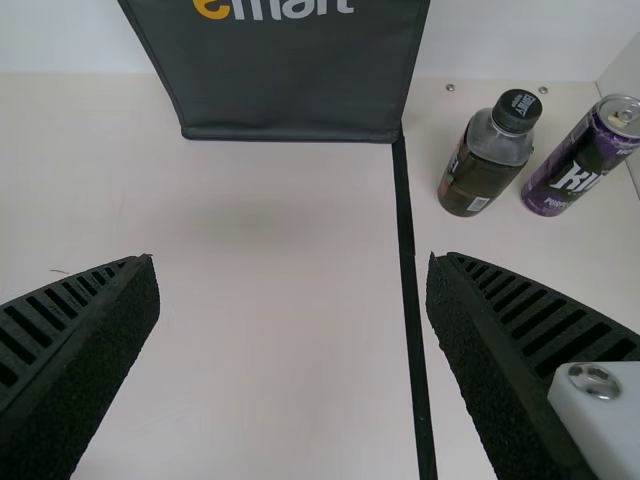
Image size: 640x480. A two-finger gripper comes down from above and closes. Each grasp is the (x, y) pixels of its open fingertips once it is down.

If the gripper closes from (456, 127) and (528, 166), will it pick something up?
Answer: No

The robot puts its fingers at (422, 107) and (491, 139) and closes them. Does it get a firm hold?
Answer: No

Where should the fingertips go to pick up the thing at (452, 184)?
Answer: [[468, 112], [539, 149]]

